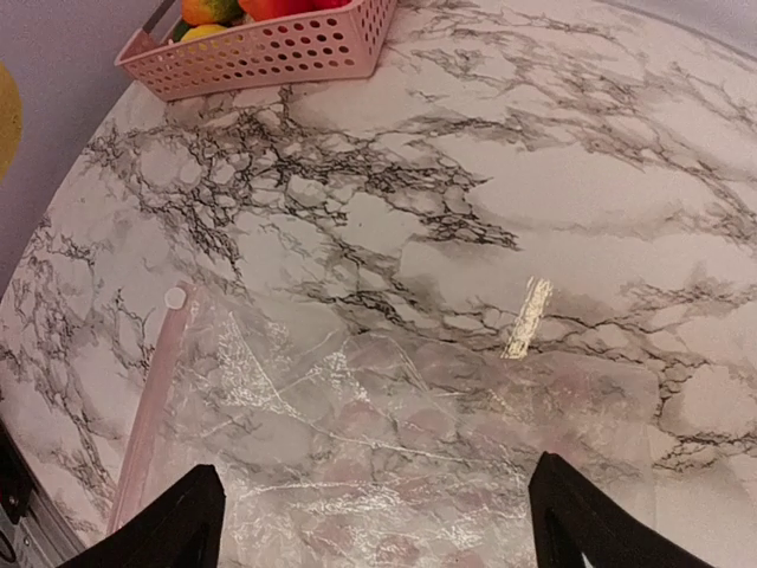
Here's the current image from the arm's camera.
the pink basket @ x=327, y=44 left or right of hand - Left.
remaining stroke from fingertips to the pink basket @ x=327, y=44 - 295 mm.
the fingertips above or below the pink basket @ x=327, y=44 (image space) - Below.
